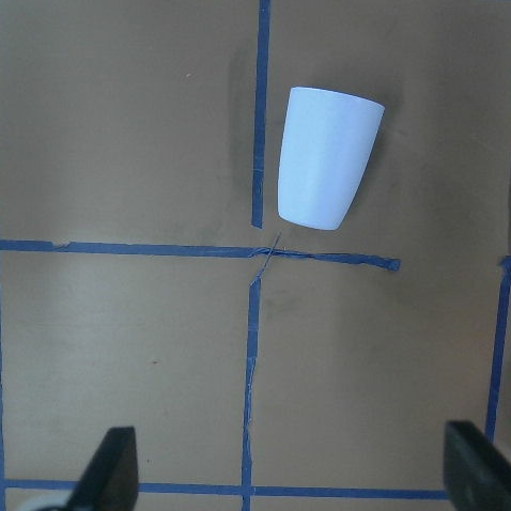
1. Estimate the vertical offset, in the gripper's frame, from the end-effector axis to the cup. In meters, please. Tell me briefly.
Approximately 0.134 meters up.
2. Along the line the hand is pointing, how far ahead of the fingertips does the cup lie? In meters, please. Answer in a sentence.
It's 0.240 meters.
3. Find the left/right offset of the cup relative to the tips of the gripper. In meters, please. Tell me briefly.
Best guess: 0.049 meters to the right.
